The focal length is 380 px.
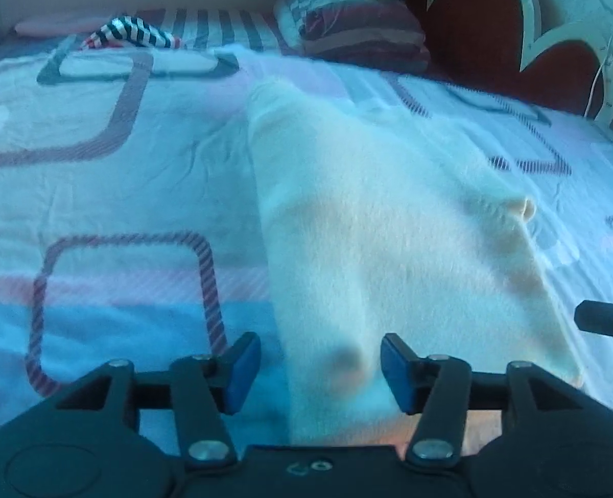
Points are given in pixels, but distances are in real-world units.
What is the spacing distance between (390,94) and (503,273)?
329 mm

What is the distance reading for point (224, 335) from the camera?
186 millimetres

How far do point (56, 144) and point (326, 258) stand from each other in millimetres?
256

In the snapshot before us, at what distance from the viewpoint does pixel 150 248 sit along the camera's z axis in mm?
215

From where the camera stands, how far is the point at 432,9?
4.740ft

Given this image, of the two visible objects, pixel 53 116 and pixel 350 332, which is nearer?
pixel 350 332

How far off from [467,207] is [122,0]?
1.965 metres

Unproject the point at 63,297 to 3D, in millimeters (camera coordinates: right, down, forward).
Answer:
(-132, 26, 174)

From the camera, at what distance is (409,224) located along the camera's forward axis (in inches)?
8.68

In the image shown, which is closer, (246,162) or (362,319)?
(362,319)

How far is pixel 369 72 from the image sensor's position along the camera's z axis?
0.503 meters

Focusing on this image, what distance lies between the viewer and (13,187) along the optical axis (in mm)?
220

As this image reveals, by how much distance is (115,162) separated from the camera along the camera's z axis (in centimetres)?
26.6

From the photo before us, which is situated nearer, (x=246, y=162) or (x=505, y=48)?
(x=246, y=162)

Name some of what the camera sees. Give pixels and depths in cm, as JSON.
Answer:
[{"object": "patterned bed", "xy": [75, 191], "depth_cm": 23.3}]

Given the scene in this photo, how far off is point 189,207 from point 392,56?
1.305 m

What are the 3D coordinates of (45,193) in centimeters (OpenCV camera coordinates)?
(-18.7, -4.0, 22.4)

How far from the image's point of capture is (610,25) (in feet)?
2.261
